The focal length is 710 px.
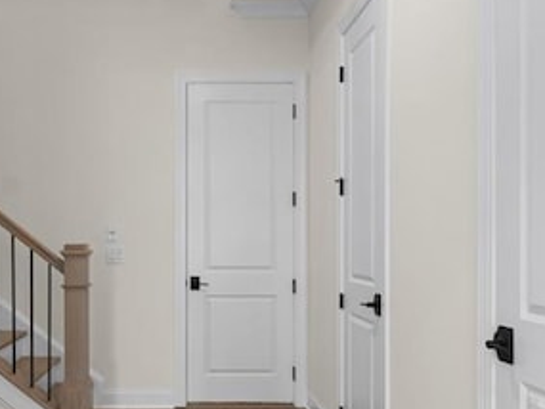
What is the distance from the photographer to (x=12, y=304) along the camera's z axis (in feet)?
14.8

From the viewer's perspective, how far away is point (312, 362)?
5.06 metres

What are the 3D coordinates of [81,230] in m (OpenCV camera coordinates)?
(-1.40, 0.19, 5.10)

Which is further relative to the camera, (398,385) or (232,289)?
(232,289)

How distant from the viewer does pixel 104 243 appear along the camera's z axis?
5118 mm

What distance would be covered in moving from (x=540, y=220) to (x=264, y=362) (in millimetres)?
3625

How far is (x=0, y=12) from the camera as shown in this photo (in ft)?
16.9

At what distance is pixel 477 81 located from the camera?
2.30m

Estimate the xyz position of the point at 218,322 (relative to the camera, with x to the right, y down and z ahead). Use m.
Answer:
(-0.40, 0.87, 5.22)

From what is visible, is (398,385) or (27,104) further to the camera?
(27,104)

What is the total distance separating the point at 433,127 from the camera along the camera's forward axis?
2.71 m

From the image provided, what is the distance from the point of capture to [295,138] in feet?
17.6

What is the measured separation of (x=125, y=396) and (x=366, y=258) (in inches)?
93.1

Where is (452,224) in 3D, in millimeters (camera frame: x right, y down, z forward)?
(594, 72, 2488)

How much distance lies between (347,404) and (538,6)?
262cm

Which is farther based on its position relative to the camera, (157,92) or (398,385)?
(157,92)

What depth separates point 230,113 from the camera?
5333 mm

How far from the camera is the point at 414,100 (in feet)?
9.63

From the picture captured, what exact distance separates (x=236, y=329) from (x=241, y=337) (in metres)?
0.07

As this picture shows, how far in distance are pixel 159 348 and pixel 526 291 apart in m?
3.60

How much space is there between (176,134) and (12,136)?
1.21m
